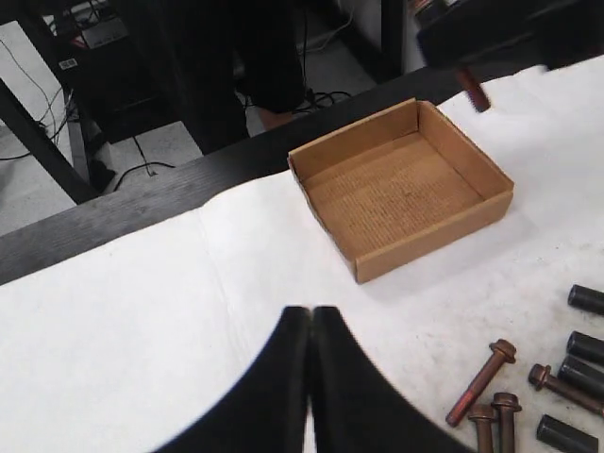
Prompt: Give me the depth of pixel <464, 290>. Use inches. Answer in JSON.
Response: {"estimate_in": 15.5}

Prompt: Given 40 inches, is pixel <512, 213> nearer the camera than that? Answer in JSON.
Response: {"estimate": true}

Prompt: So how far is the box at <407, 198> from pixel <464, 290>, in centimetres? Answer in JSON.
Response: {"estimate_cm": 10.9}

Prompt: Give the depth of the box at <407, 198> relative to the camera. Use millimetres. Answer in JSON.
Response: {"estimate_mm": 461}

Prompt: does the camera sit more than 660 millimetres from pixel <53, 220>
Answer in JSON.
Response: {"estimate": false}

